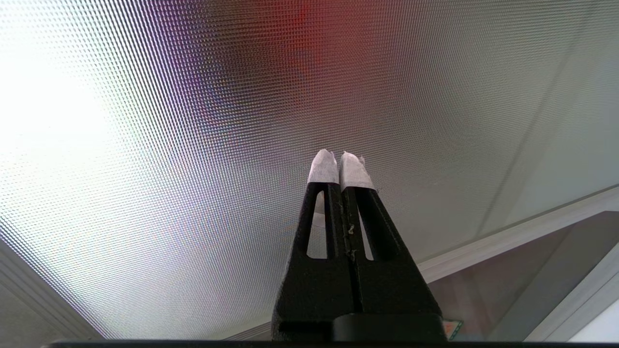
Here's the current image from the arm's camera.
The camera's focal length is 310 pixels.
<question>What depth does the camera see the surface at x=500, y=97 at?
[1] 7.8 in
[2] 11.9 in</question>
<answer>[2] 11.9 in</answer>
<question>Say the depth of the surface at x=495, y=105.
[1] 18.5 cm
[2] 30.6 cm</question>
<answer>[2] 30.6 cm</answer>
